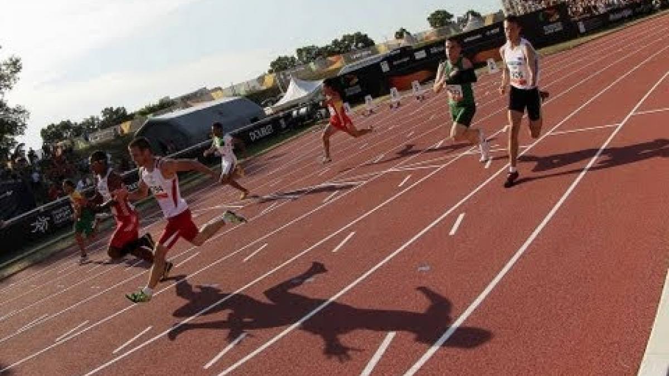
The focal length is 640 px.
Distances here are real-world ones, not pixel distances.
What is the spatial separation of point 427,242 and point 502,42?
1072 inches

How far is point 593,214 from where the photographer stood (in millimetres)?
7070

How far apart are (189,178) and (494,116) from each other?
13977mm

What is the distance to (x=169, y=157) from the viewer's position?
85.0ft

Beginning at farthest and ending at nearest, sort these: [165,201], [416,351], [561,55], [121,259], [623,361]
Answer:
[561,55] > [121,259] > [165,201] > [416,351] > [623,361]

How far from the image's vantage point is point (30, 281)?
15164 mm

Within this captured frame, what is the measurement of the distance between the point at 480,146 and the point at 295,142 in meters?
15.2

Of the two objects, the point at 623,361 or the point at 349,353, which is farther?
the point at 349,353

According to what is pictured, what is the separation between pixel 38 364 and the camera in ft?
26.9

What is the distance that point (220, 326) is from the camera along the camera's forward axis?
7.30 m

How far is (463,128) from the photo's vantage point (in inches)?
418

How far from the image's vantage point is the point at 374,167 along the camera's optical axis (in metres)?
13.9

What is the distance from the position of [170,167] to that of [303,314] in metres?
2.86

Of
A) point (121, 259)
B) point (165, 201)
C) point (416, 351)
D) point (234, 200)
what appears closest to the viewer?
point (416, 351)

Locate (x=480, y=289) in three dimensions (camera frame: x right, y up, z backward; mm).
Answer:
(1388, -968, -6066)

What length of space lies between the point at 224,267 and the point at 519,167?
4.86 meters

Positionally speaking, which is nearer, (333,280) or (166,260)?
(333,280)

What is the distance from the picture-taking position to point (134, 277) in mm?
11344

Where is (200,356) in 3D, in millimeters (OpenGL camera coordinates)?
(-1380, -1739, -6582)

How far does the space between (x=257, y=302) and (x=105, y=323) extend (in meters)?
2.60

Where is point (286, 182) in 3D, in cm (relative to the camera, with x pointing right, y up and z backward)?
(-122, 14, -1639)

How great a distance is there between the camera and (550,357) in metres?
4.55

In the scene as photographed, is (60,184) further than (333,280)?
Yes
